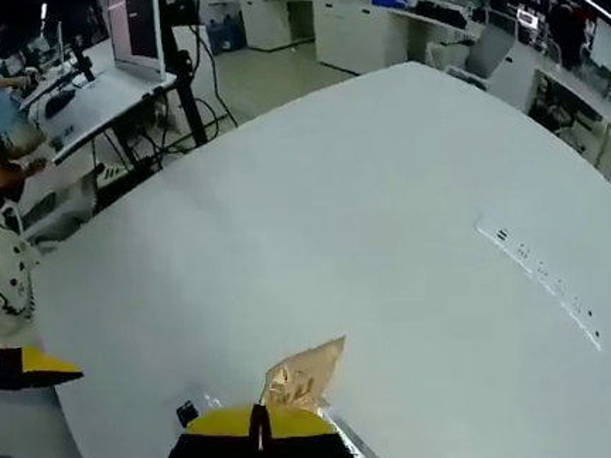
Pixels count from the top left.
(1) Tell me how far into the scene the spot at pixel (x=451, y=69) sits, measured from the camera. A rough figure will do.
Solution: approximately 1.45 m
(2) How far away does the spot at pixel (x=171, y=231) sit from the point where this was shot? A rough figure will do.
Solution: approximately 0.39 m
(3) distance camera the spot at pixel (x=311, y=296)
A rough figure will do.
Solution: approximately 0.32 m
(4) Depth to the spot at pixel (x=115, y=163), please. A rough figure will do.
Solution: approximately 1.49 m
